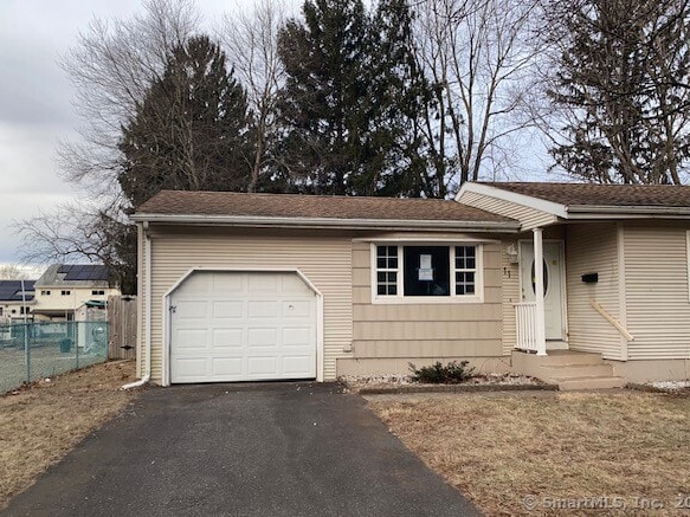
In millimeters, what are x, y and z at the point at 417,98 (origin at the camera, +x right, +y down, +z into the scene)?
(3118, -6899, 23713)

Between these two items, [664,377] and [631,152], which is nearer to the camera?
[664,377]

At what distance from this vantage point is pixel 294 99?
2309cm

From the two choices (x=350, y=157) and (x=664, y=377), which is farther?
(x=350, y=157)

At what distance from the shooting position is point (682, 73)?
8.73 m

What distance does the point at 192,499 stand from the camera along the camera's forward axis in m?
4.40

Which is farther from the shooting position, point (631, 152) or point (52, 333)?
point (631, 152)

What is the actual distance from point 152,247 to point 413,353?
197 inches

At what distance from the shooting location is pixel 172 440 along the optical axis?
6135mm

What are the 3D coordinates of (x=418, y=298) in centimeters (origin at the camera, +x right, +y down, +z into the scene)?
(135, 74, 1009)

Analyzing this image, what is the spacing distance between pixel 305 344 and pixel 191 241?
272 centimetres

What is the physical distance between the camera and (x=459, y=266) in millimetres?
10327

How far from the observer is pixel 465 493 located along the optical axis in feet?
14.6

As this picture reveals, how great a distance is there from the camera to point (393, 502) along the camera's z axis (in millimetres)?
4318

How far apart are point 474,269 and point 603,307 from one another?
91.4 inches

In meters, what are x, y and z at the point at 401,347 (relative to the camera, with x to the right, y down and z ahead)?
(1.03, 1.61, 9.96)

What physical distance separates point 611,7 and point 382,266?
17.6 feet

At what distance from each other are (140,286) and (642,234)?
8.70 m

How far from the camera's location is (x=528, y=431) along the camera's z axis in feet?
20.6

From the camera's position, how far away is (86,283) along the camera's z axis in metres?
50.6

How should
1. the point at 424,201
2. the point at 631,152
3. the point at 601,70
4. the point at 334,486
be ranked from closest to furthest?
the point at 334,486
the point at 601,70
the point at 424,201
the point at 631,152

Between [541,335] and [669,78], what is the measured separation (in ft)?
14.6

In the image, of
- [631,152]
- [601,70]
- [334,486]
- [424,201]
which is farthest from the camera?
[631,152]
